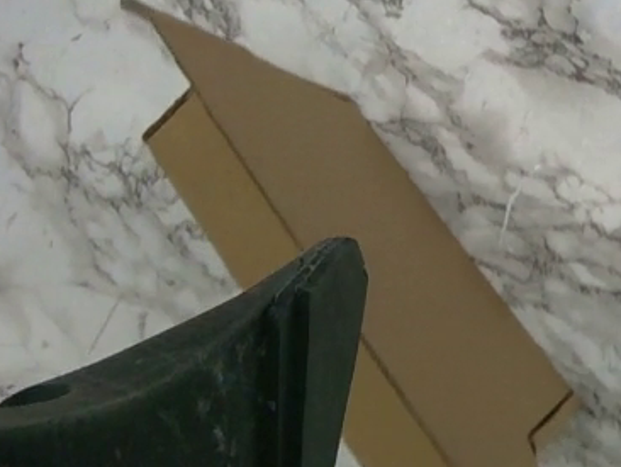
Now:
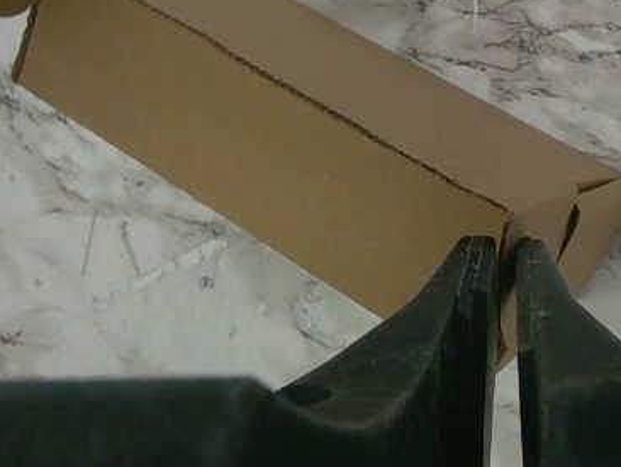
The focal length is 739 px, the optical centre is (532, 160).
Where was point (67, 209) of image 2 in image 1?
[94, 286]
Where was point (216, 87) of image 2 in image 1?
hidden
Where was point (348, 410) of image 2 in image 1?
on the gripper
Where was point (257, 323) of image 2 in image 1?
hidden
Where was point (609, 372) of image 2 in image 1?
on the gripper
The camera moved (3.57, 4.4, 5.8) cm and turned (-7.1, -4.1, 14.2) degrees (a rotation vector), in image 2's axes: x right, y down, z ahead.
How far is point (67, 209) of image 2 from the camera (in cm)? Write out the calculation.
Same point in image 1: (94, 286)
Lens distortion: small
Without the rotation = (94, 286) rotated by (7.1, 4.1, -14.2) degrees = (201, 282)
Disparity in x = 201 - 67 = 134 px
Pixels from centre = 201 - 532 = -331 px
Depth = (focal length * move right - pixels from centre * move ahead) / disparity = (739 * 3.57 - (-331) * 5.8) / 134 = (2638.23 - (-1919.8)) / 134 = 4558.03 / 134 = 34.0 cm
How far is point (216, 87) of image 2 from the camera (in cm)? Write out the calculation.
Same point in image 1: hidden, so can't triangulate
Depth: about 20.1 cm
